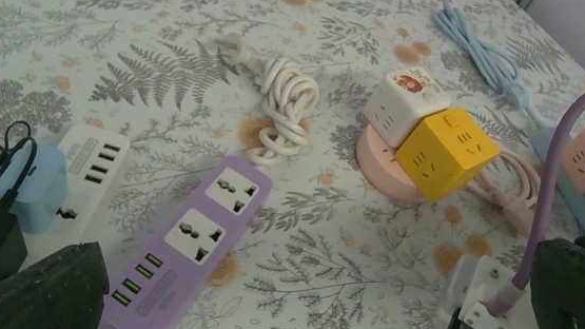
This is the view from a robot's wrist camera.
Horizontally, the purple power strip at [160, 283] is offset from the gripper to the left.
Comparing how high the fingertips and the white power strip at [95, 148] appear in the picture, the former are lower.
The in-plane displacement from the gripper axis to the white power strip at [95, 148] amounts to 6.7 in left and 4.4 in down.
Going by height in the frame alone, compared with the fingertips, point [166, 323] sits lower.
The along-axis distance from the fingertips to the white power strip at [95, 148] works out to 9.2 in.
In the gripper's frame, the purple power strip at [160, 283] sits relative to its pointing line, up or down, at 6.6 in down.
